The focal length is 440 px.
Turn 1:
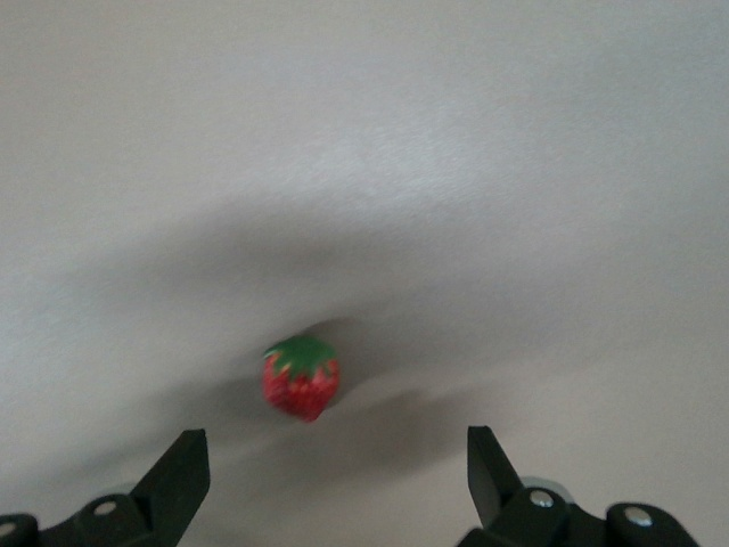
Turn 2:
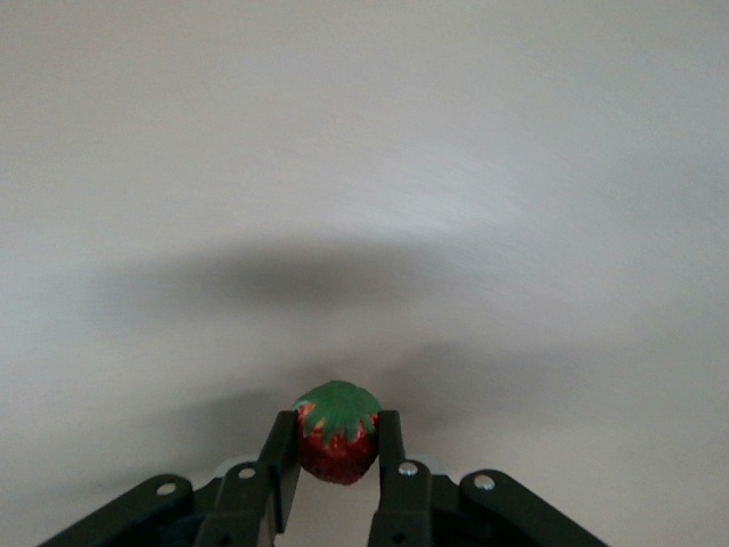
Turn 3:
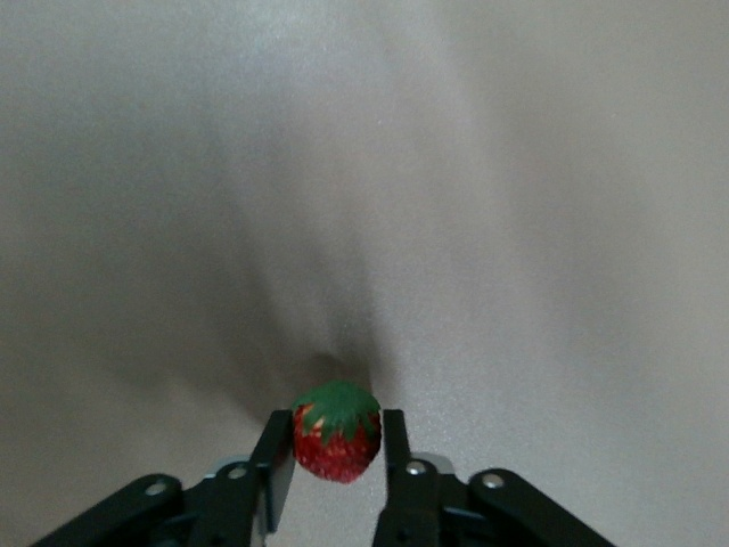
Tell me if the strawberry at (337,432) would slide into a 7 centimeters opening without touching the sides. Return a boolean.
True
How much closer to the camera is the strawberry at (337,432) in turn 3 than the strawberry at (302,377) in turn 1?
3.5 centimeters
